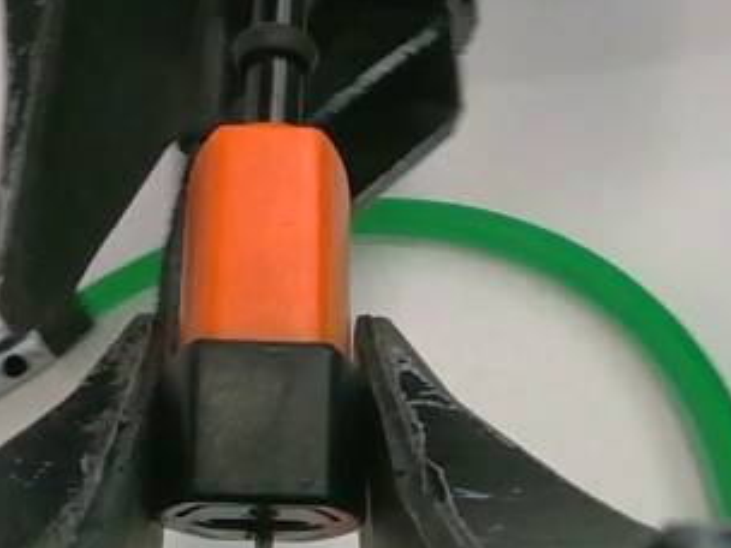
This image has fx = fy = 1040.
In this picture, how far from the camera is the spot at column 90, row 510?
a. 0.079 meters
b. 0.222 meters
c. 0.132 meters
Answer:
a.
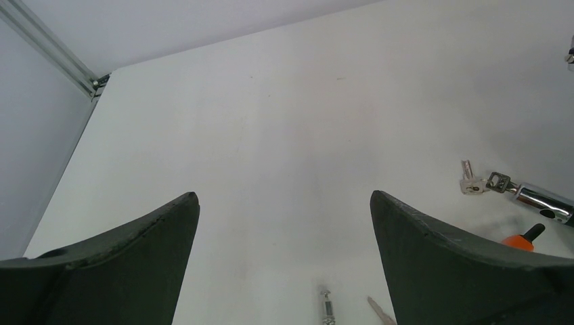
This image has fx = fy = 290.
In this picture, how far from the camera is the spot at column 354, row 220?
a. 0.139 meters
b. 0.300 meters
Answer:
b.
